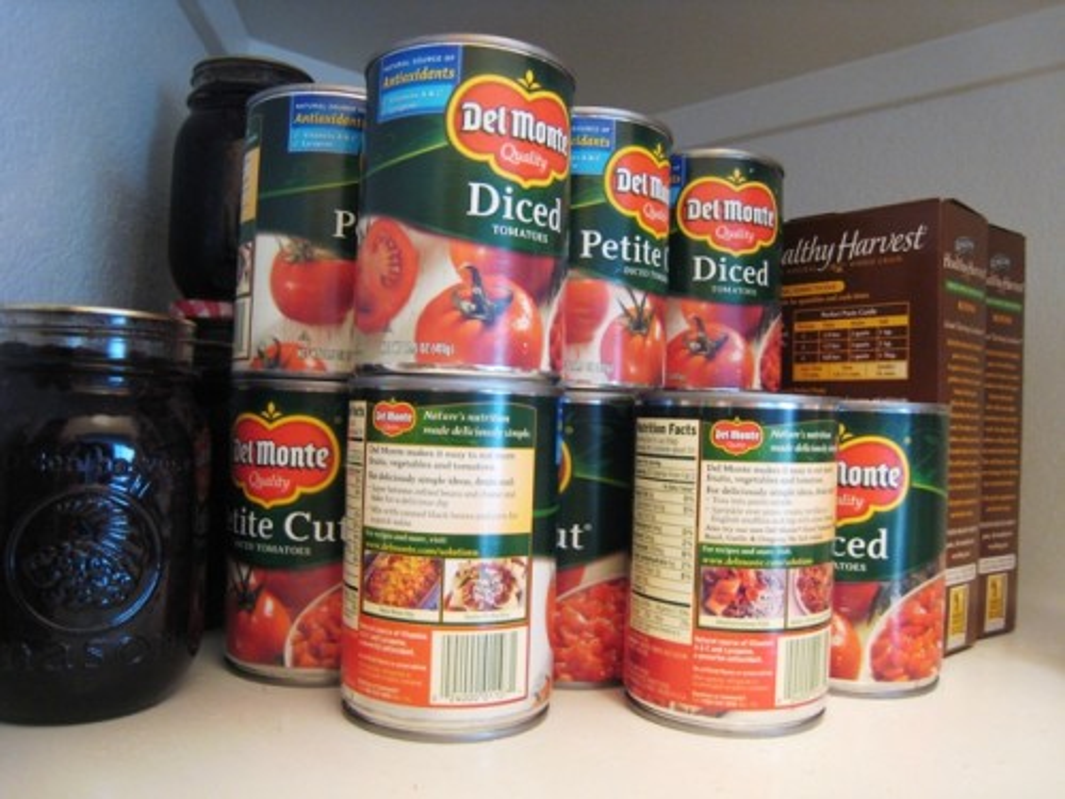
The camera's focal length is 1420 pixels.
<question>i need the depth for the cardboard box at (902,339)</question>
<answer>62.2 centimeters</answer>
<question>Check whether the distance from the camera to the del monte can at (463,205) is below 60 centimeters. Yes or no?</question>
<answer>yes</answer>
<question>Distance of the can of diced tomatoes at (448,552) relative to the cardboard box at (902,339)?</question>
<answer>24.1 centimeters</answer>
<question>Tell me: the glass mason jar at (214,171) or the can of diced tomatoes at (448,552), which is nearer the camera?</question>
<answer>the can of diced tomatoes</answer>
